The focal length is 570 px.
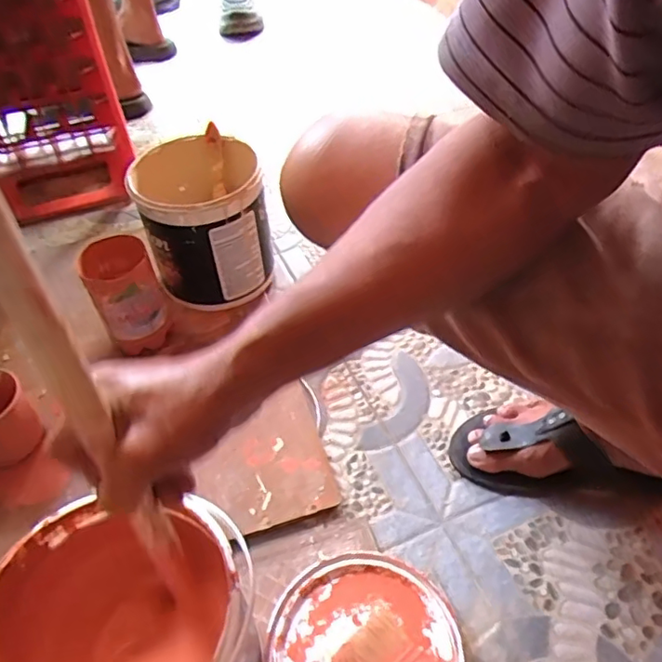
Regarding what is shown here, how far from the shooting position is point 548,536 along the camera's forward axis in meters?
0.611

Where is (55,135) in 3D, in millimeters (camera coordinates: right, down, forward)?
(-562, -399, 1171)

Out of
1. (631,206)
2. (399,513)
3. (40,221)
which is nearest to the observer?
(631,206)

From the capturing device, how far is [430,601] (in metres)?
0.552

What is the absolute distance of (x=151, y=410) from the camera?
1.092 feet

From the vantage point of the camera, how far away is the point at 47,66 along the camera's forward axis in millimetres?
1047

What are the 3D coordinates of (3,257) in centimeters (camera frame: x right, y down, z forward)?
(-14.7, -3.3, 25.7)

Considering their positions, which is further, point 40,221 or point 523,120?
point 40,221

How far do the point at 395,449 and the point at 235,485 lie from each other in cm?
19.2

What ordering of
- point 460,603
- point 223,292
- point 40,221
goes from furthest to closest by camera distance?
point 40,221 → point 223,292 → point 460,603

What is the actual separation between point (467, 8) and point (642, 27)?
0.338 ft

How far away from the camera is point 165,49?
5.124ft

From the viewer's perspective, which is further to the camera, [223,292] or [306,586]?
[223,292]

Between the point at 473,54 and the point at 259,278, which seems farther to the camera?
the point at 259,278

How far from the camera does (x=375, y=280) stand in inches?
14.07

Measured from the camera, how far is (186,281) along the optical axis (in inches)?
31.69

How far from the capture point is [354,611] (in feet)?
1.817

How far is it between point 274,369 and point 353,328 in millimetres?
57

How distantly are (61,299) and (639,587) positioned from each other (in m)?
0.818

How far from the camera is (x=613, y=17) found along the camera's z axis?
0.242 meters

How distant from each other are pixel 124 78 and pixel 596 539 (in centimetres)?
130.5

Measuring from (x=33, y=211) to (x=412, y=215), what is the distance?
3.048 ft

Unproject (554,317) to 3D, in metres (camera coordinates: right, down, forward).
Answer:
(0.163, -0.010, 0.417)
